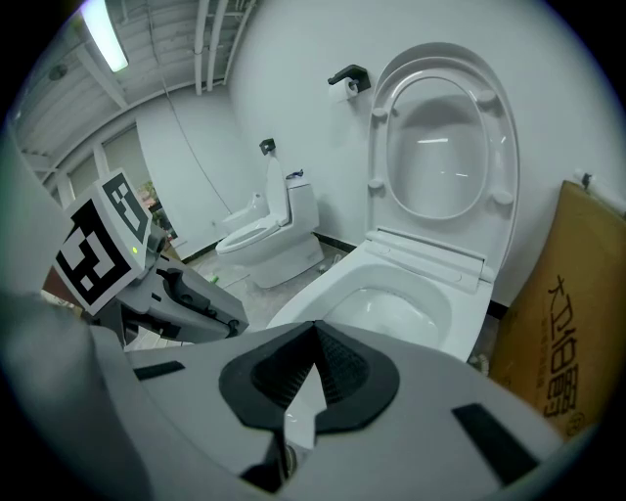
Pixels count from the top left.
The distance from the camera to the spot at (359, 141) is 0.65 metres.
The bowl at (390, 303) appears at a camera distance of 0.41 metres.
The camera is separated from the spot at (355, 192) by 0.85 metres.
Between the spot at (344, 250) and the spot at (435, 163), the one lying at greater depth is the spot at (344, 250).
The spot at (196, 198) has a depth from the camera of 1.89 metres.
